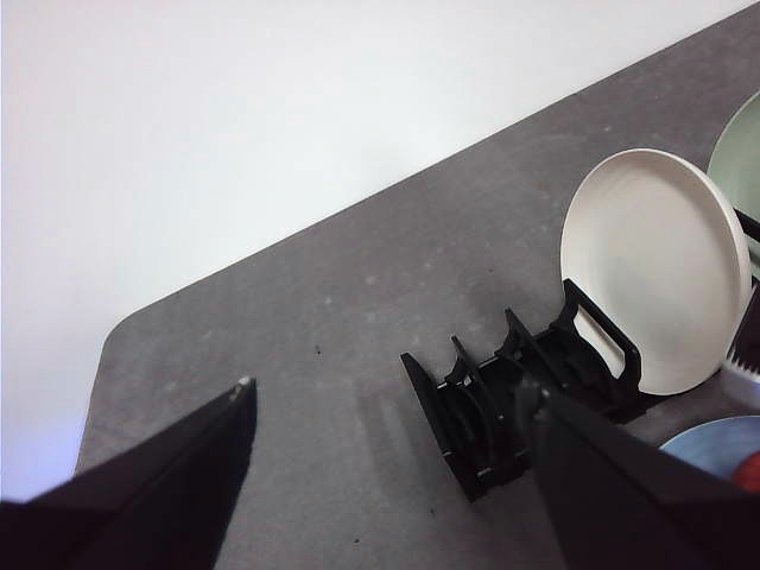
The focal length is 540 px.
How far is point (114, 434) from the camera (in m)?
0.700
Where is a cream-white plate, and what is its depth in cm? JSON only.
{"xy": [653, 238], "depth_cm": 45.2}
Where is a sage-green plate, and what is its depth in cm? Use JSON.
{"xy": [734, 160], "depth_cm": 51.4}
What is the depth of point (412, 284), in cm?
70.1
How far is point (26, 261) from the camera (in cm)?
78.4
